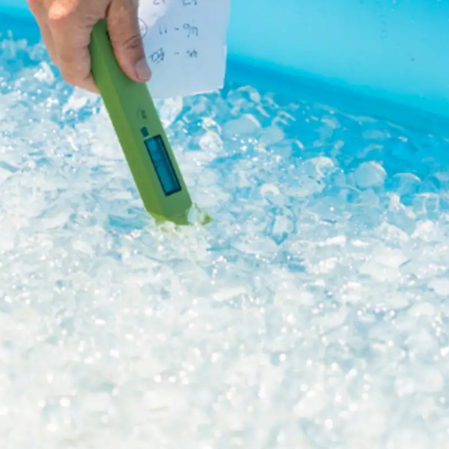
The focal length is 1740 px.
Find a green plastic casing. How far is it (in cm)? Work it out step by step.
Location: (137, 132)
Edge pixels: (93, 27), (179, 224)
Apparent span = √((179 − 93)² + (224 − 27)²) = 215 px
Real span ≈ 16.7 cm
Distance from the camera = focal length × real span ÷ apparent span = 1740 × 16.7 ÷ 215 = 135.2 cm
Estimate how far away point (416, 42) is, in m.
1.560
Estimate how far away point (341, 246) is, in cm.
146.7
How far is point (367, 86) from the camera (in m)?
1.617
